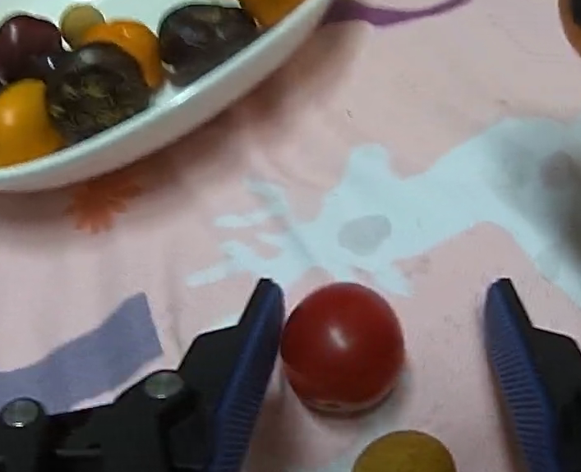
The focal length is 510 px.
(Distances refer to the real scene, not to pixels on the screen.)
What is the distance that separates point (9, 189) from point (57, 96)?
0.039m

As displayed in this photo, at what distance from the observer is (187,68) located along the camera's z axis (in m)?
0.191

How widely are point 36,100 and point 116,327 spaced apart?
0.092 meters

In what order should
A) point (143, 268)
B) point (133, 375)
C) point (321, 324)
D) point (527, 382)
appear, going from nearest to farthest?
point (527, 382), point (321, 324), point (133, 375), point (143, 268)

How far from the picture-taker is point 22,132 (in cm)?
17.1

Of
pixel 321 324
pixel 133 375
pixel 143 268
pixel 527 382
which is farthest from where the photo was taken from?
pixel 143 268

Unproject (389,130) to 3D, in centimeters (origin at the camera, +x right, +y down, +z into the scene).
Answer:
(3.5, -3.7, 17.3)

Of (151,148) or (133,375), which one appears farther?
(151,148)

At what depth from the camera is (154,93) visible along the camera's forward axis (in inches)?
8.06

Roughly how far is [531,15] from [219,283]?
17.5 centimetres

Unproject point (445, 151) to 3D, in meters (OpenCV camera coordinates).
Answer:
(0.052, -0.028, 0.163)

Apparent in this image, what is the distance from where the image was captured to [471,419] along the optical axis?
11.6cm

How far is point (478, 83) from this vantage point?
17.6 cm

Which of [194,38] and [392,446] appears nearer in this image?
[392,446]

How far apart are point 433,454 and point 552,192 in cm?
9.2

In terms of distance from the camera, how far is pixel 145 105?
0.583ft

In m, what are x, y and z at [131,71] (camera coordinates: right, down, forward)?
(-0.059, -0.056, 0.168)

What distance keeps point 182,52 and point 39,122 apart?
0.209ft

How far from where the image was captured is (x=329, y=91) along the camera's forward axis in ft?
0.628

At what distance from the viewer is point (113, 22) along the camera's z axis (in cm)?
19.2

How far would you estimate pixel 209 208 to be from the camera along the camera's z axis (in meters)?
0.173

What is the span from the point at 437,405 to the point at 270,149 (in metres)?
0.106

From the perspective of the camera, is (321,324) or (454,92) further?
(454,92)
